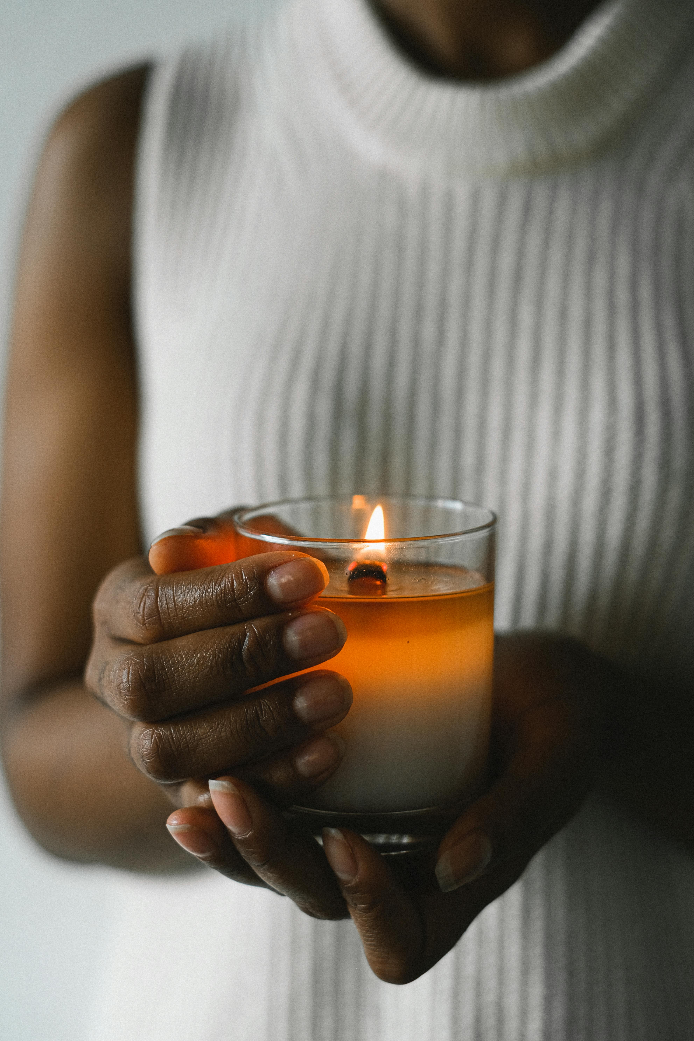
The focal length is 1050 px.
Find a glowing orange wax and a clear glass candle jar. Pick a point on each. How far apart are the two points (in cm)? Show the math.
Glowing orange wax: pixel (413, 691), depth ≈ 29.6 cm
Clear glass candle jar: pixel (398, 655), depth ≈ 29.0 cm
Offset in the image plane ≈ 1.2 cm
Depth offset = 29.6 - 29.0 = 0.6 cm
Total distance = sqrt(offset in the image plane^2 + depth offset^2) = sqrt(1.2^2 + 0.6^2) = 1.3 cm
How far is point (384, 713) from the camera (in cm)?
29.6
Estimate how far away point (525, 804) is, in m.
0.318
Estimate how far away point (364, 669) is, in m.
0.293
